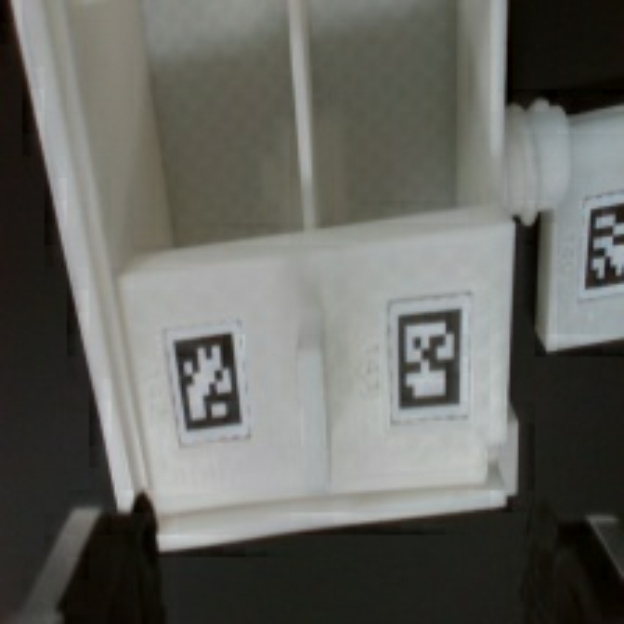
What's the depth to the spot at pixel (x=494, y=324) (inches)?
5.5 inches
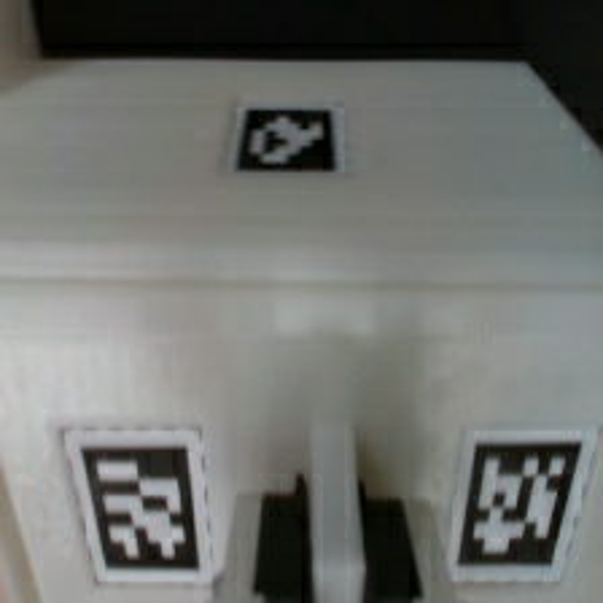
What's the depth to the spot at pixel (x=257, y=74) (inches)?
4.5 inches
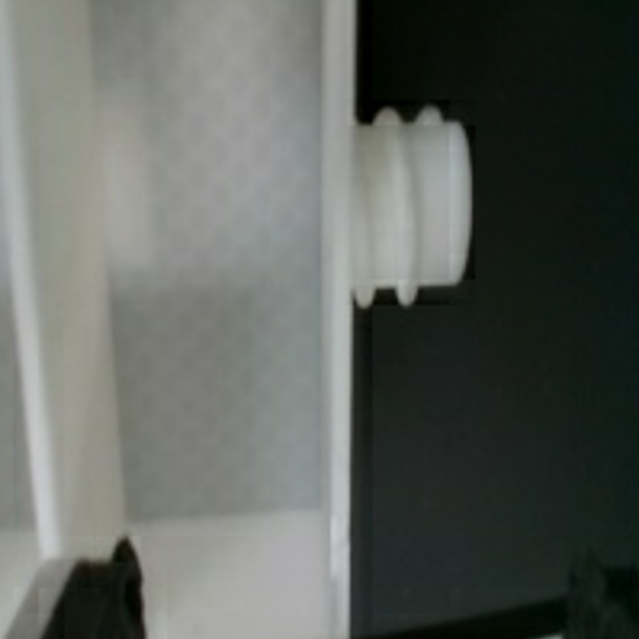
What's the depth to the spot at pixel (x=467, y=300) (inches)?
5.9 inches
